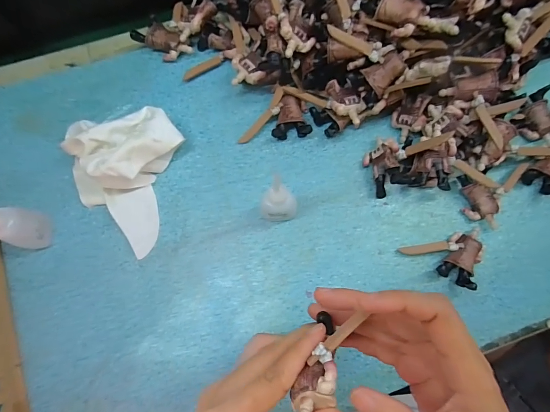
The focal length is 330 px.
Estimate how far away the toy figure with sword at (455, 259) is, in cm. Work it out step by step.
Edges: (397, 248), (476, 289)
Actual size: about 8.5 cm
Apparent size = sqrt((476 - 397)^2 + (289 - 248)^2) = 89 px
Depth = focal length * actual size / apparent size = 330 * 8.5 / 89 = 31.5 cm
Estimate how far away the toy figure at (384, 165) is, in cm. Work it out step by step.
Edges: (404, 150), (375, 195)
Actual size: about 5.2 cm
Apparent size = sqrt((404 - 375)^2 + (195 - 150)^2) = 54 px
Depth = focal length * actual size / apparent size = 330 * 5.2 / 54 = 31.8 cm
